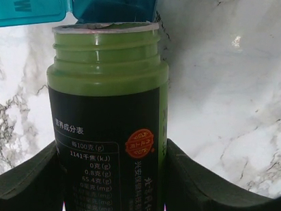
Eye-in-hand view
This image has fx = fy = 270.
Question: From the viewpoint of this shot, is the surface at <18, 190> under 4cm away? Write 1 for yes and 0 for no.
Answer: 0

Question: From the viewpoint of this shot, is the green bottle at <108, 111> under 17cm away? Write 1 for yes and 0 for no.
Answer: 1

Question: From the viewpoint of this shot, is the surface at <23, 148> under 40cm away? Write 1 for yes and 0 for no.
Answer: 1

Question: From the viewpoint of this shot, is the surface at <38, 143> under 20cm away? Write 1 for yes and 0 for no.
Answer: 0

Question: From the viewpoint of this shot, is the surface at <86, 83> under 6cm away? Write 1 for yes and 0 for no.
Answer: 0

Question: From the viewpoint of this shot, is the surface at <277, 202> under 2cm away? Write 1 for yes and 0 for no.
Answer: 0

